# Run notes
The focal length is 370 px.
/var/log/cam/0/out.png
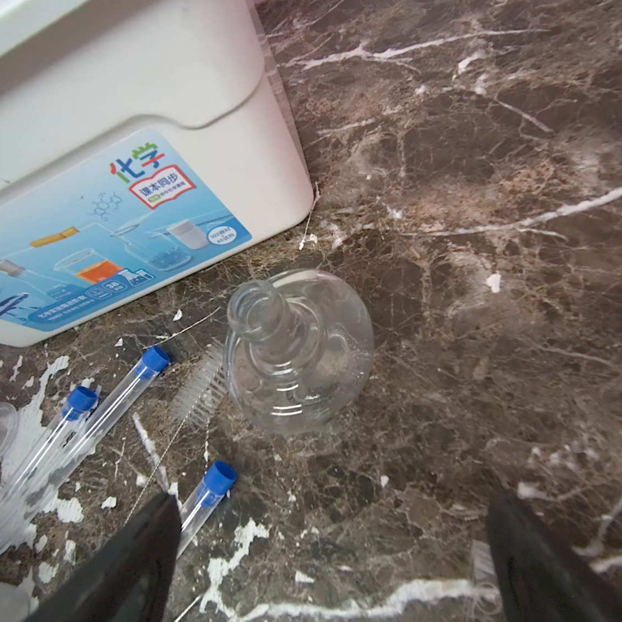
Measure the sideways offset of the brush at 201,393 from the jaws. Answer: left: 0.081 m
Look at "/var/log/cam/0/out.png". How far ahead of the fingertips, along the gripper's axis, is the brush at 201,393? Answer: 0.127 m
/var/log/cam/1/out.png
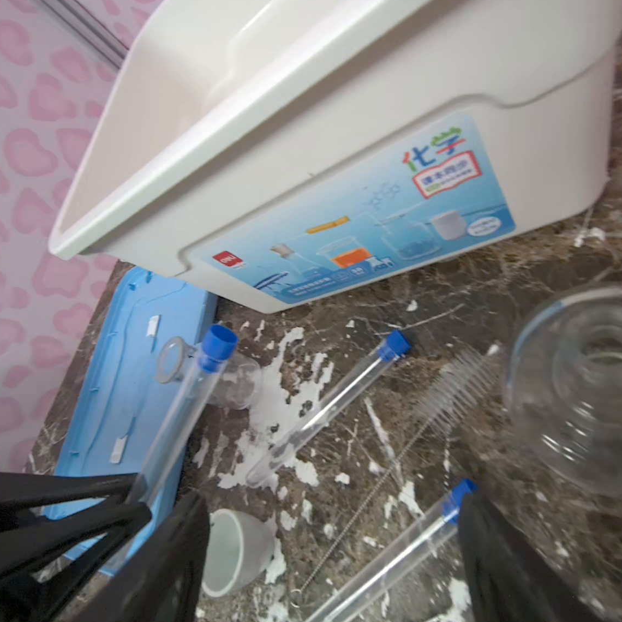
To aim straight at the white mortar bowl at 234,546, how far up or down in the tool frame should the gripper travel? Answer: down: 0.162 m
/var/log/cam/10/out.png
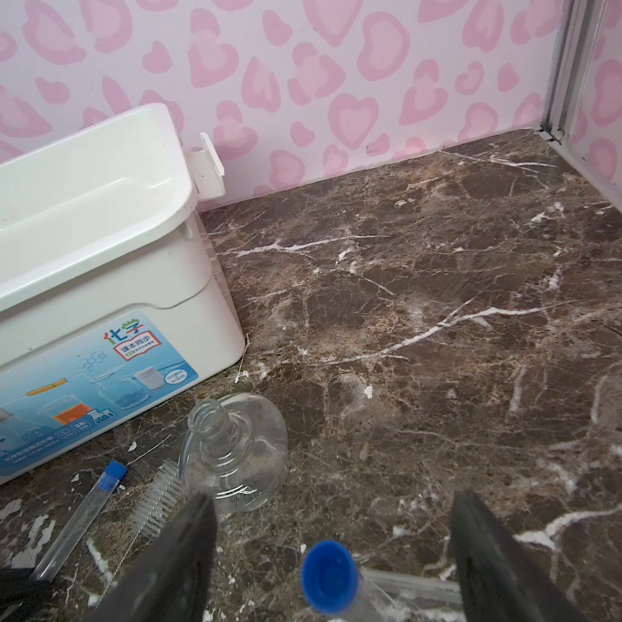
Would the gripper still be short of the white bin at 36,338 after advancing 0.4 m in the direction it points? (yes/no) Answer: no
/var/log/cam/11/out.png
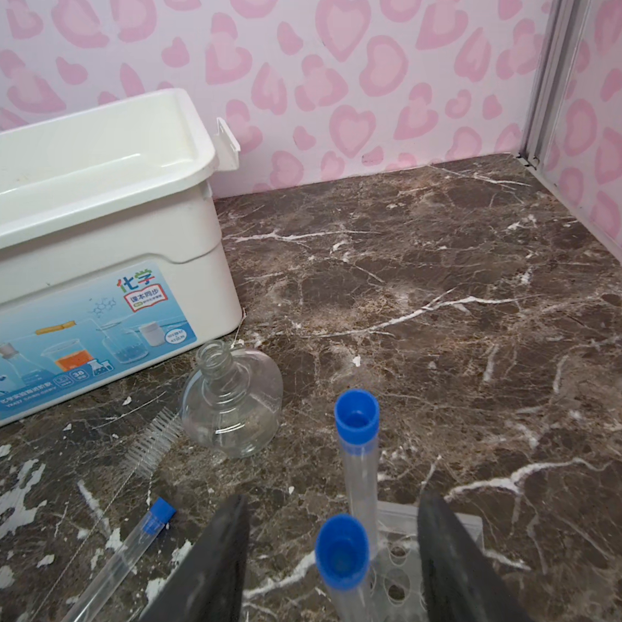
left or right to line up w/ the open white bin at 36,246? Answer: left
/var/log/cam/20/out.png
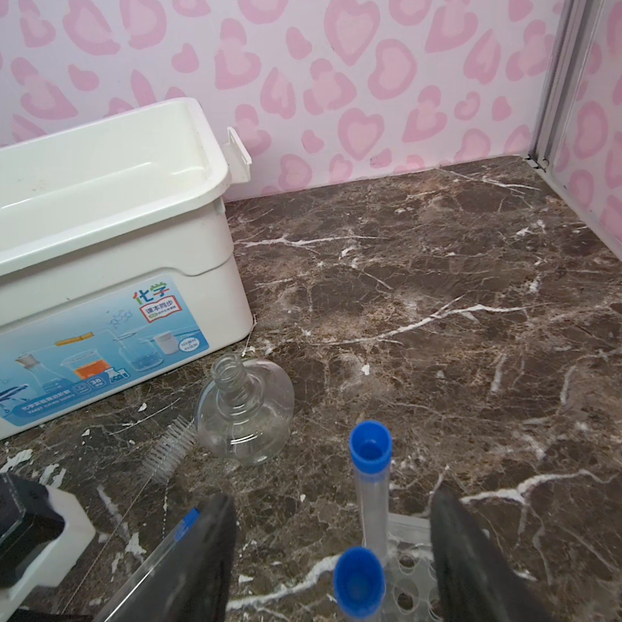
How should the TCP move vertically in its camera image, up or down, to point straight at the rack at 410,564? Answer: down
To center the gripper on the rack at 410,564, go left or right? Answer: right
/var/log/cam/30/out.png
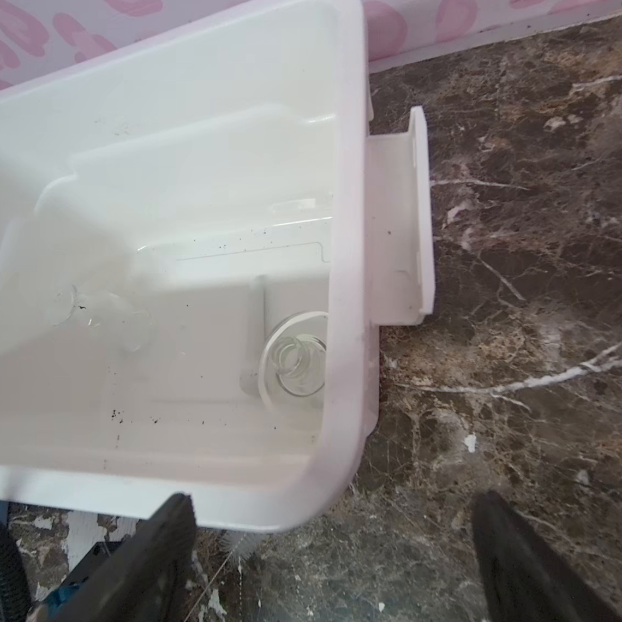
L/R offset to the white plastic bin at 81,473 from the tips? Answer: left: 0.096 m
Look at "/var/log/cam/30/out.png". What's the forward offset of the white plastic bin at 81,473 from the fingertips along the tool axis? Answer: 0.040 m
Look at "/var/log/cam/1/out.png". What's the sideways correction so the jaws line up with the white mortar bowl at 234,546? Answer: left: 0.063 m
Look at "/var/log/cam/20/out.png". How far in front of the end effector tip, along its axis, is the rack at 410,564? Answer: 0.079 m
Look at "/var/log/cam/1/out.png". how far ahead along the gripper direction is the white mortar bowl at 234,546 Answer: 0.092 m
